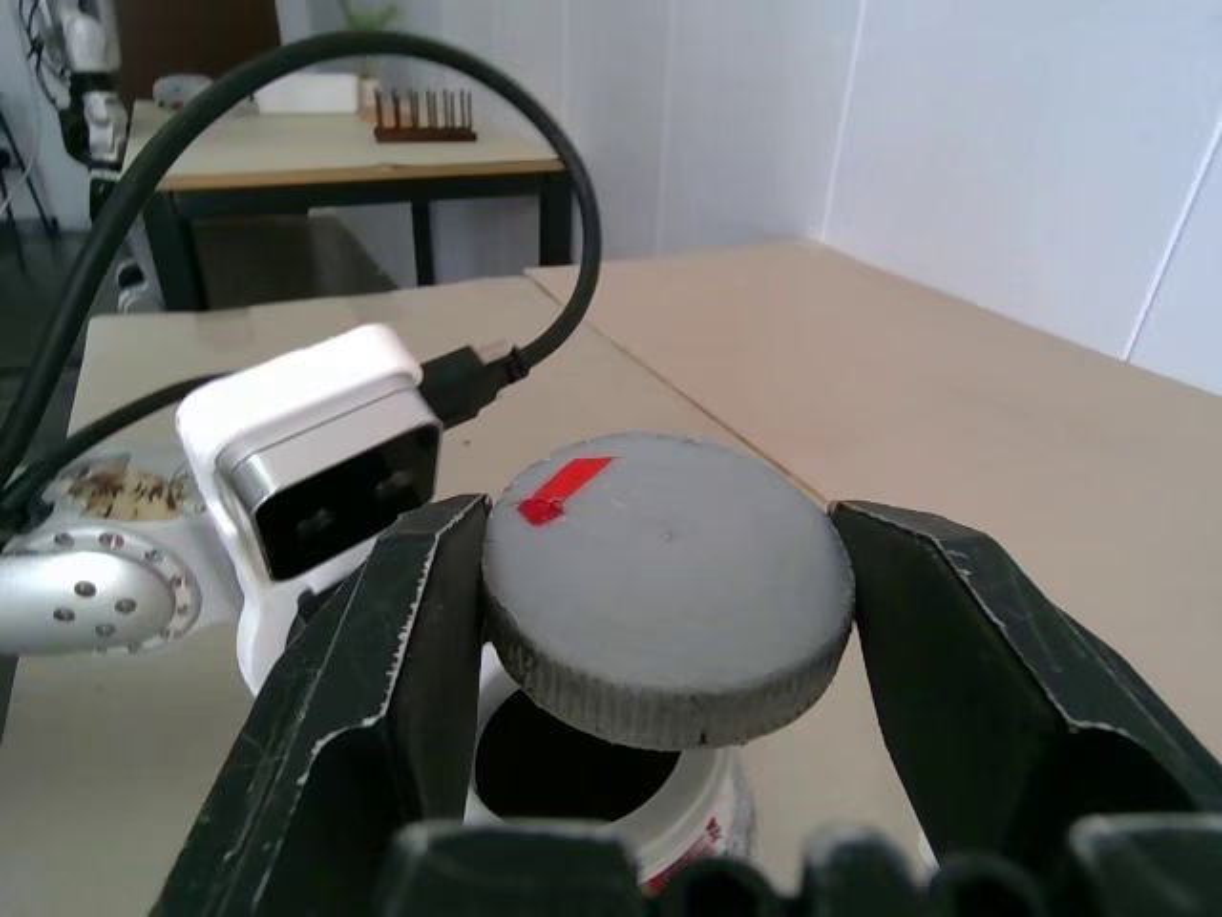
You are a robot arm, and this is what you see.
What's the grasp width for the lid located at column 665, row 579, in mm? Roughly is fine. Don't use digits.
forty-four millimetres
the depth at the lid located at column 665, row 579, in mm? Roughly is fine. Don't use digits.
ninety-three millimetres
